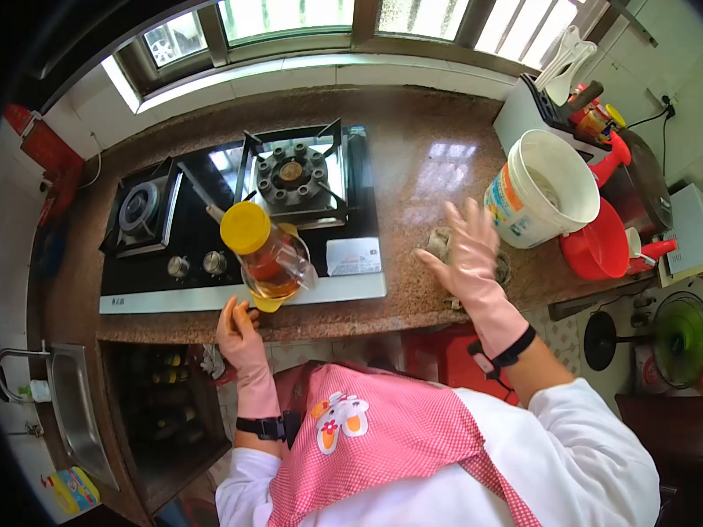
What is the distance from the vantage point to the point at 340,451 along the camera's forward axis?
7.73 inches

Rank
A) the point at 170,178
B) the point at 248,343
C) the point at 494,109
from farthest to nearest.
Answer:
1. the point at 494,109
2. the point at 170,178
3. the point at 248,343

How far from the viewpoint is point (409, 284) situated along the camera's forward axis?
0.495m

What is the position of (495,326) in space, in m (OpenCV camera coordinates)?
(0.194, 0.085, 0.321)

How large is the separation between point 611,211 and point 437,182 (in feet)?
1.694

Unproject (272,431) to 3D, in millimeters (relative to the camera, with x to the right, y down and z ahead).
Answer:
(-131, 258, 348)

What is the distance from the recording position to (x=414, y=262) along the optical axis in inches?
19.95

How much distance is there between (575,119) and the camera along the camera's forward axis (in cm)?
39.2

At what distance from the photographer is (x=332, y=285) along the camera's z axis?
1.533 feet

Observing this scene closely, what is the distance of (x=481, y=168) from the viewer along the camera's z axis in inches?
22.64

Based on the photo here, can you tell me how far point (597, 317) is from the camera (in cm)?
113.4

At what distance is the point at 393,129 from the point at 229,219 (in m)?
0.482

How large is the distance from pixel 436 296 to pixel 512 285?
183 mm

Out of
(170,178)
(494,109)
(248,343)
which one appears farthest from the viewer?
(494,109)

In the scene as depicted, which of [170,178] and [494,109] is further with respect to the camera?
[494,109]

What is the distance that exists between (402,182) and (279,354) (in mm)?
993

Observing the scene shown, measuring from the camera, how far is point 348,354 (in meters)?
1.197

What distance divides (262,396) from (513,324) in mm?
377

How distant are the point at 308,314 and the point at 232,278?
0.599 ft

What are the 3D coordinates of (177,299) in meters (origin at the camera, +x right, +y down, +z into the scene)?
(-0.359, 0.069, 0.465)

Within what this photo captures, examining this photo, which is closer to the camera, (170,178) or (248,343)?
(248,343)

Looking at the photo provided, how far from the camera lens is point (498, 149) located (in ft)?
1.958
